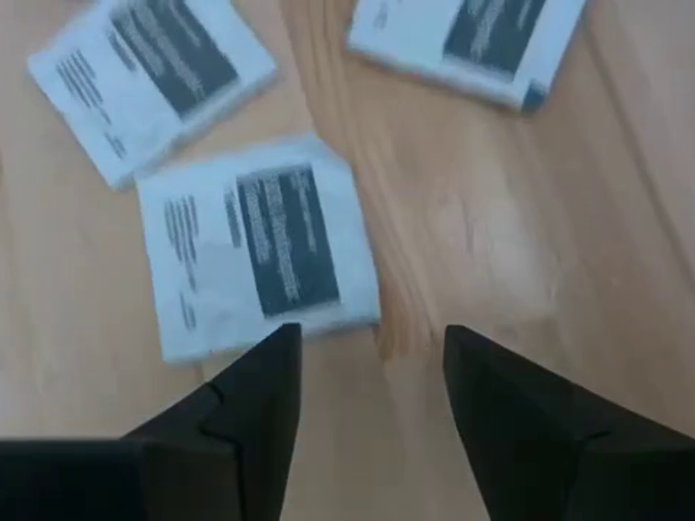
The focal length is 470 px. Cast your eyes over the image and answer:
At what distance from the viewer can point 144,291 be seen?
0.396 ft

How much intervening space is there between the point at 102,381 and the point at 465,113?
117mm

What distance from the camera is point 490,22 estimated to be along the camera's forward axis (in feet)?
0.418

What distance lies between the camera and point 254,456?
2.54 inches

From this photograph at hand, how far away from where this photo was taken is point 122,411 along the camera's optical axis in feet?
0.379

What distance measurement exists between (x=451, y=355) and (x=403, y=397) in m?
0.020

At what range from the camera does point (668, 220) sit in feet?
0.389

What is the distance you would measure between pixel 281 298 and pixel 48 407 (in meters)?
0.066

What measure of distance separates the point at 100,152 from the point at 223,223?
41 mm

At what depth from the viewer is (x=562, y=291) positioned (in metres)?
0.117

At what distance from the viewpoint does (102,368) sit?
11.8 centimetres

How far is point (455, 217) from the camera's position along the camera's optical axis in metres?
0.121

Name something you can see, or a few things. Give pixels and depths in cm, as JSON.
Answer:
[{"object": "packet", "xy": [257, 248], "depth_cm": 12.0}]

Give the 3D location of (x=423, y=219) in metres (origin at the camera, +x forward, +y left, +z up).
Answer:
(0.121, -0.019, 0.011)

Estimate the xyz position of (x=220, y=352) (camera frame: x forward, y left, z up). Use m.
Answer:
(0.116, 0.032, -0.023)
